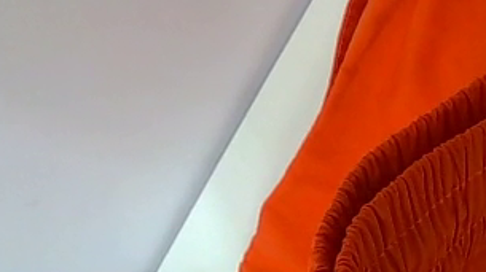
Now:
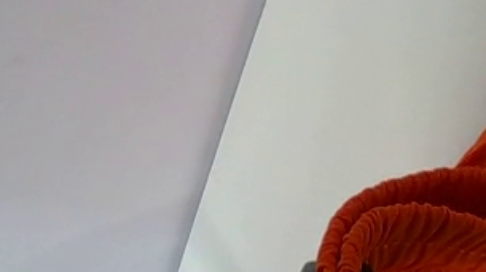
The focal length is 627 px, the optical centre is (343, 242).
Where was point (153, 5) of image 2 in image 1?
out of view
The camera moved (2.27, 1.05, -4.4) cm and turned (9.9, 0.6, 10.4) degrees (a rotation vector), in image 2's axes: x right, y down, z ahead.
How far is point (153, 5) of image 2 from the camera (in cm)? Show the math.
Match in image 1: out of view, so can't triangulate
Depth: about 34.6 cm
